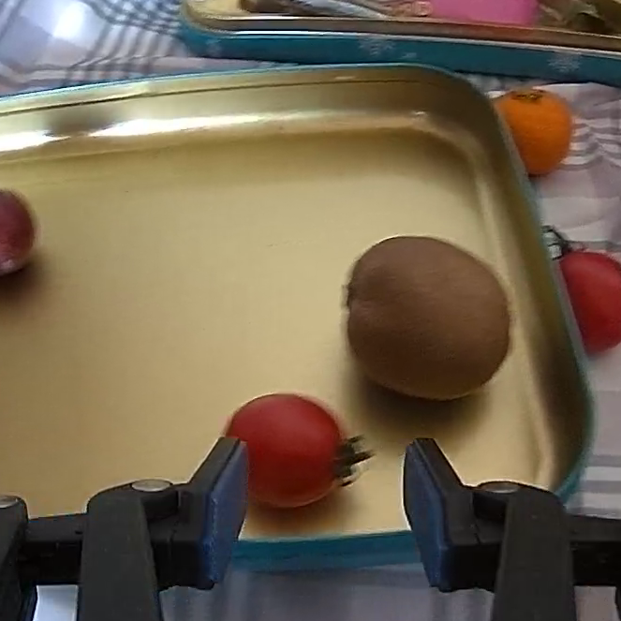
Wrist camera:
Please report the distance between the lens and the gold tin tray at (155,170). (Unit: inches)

Approximately 12.0 inches.

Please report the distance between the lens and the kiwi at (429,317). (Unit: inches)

Approximately 8.1 inches.

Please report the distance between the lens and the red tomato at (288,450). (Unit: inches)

Approximately 7.7 inches.

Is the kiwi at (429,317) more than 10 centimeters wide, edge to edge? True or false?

False.

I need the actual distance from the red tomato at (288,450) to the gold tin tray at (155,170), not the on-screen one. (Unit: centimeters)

Approximately 16.3 centimeters.

